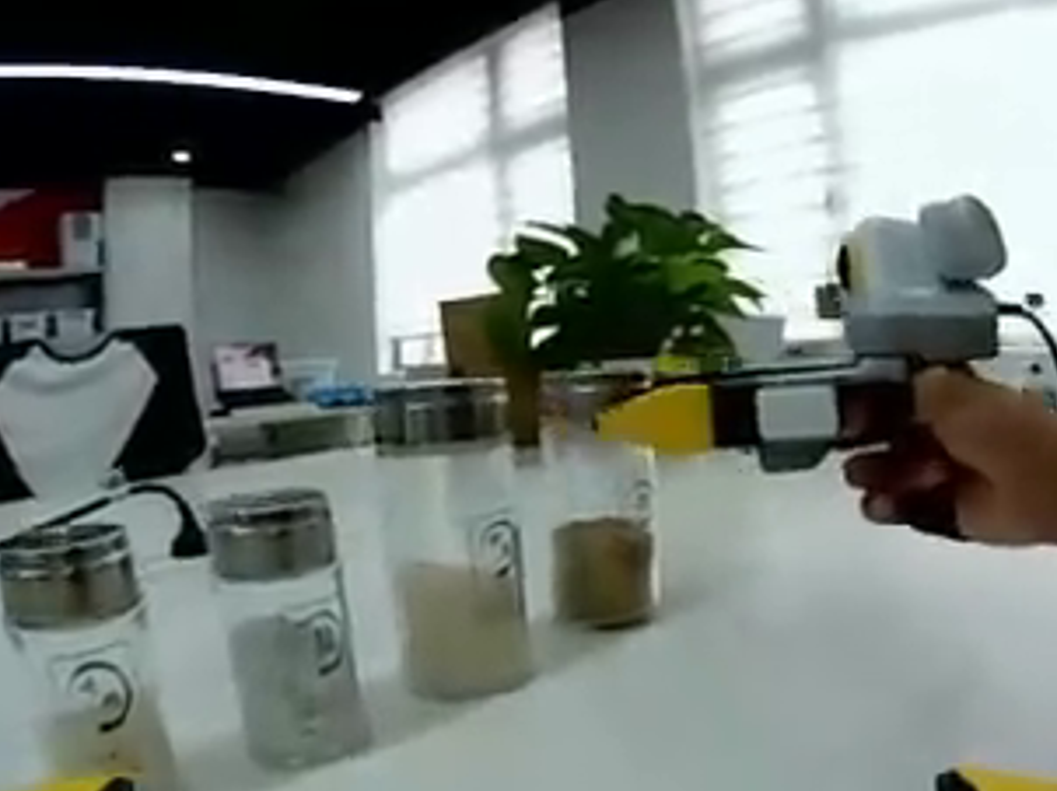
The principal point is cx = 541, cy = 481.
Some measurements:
Determine the 3D coordinates of the potted plant in the camera frame, defined as x right, y down, z forward, and express them in cm. (13.9, -23.4, 94.5)
